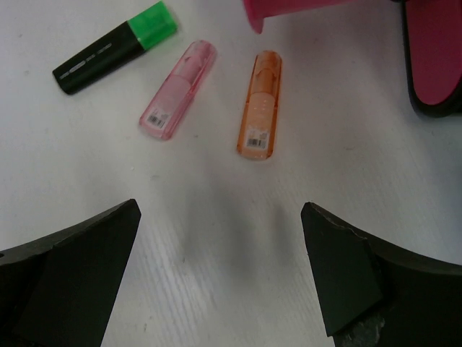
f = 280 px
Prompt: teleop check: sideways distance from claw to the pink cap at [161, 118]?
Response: In the left-right direction, the pink cap at [161, 118] is displaced from the claw by 5 cm left.

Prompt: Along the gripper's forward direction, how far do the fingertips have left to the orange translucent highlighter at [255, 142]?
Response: Along the gripper's pointing direction, the orange translucent highlighter at [255, 142] lies ahead of the fingertips by 7 cm.

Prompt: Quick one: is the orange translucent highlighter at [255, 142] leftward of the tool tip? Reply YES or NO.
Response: NO

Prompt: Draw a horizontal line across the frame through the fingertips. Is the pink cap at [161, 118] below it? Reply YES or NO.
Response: NO.

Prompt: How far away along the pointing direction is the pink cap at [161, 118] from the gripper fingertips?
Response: The approach-axis offset between the TCP and the pink cap at [161, 118] is 8 cm.

